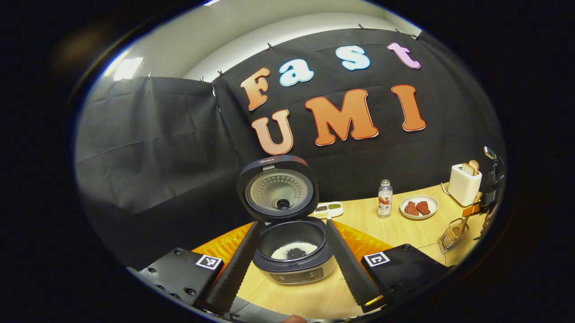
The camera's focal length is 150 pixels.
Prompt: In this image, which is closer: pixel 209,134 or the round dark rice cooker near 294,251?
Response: the round dark rice cooker near 294,251

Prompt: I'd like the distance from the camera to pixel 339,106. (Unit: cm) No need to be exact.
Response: 67 cm

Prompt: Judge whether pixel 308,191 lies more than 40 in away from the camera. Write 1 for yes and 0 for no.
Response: 0

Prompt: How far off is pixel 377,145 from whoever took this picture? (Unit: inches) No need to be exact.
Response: 25 in

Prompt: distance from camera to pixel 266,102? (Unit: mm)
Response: 897 mm

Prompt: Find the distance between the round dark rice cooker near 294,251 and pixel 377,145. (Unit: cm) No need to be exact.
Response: 67 cm

